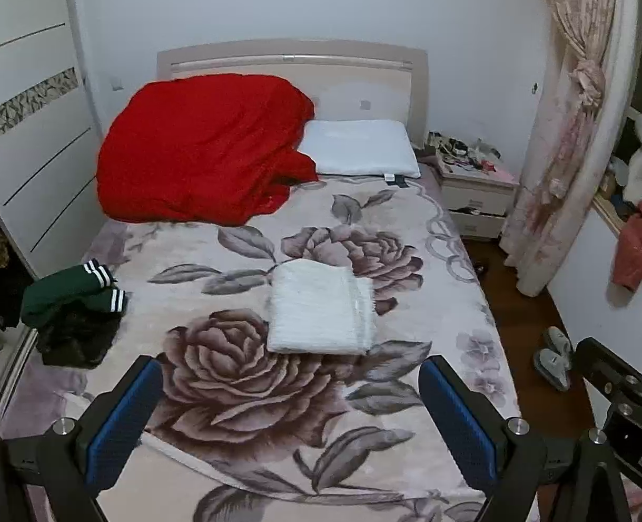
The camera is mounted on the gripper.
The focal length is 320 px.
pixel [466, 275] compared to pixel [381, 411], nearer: pixel [381, 411]
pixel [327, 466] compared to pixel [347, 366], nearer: pixel [327, 466]
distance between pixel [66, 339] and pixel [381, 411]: 32.8 inches
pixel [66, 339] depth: 26.2 inches
